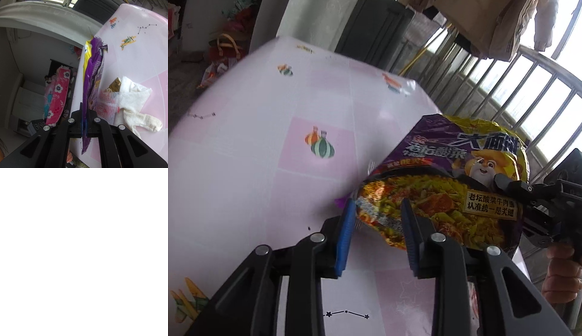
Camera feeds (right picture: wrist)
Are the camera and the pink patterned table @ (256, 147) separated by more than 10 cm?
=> Yes.
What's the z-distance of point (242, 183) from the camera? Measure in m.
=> 0.146 m.
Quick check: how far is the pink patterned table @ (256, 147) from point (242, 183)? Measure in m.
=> 0.051 m.
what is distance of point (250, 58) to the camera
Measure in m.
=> 0.286 m.
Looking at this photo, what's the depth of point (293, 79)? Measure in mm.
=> 304 mm.
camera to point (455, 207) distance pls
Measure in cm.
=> 15.2 cm.
